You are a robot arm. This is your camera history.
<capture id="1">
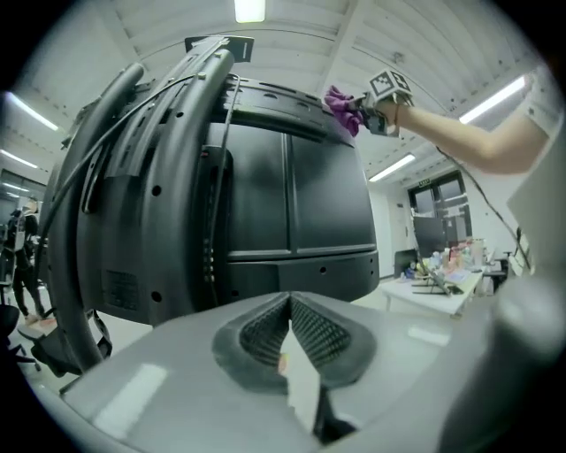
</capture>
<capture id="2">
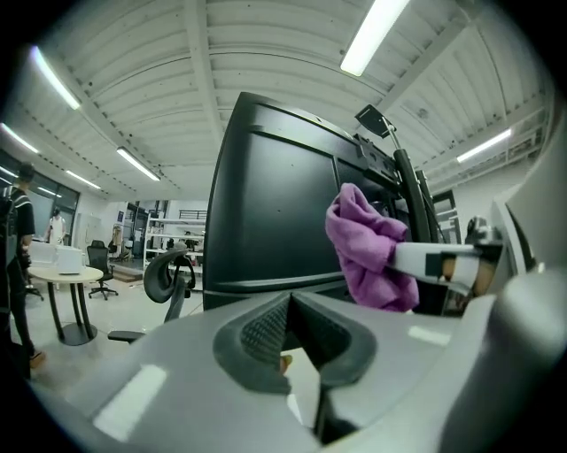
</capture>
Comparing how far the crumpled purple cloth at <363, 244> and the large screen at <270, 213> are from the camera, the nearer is the crumpled purple cloth.
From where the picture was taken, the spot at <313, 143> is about 14 inches away.
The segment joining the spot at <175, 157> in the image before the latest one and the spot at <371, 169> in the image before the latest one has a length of 153 inches.
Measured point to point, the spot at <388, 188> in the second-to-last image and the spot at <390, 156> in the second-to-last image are 48 inches apart.
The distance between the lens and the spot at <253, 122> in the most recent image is 11 inches.
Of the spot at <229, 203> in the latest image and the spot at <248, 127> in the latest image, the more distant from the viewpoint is the spot at <248, 127> in the latest image.
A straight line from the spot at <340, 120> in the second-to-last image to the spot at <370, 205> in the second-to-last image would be 11 inches long.
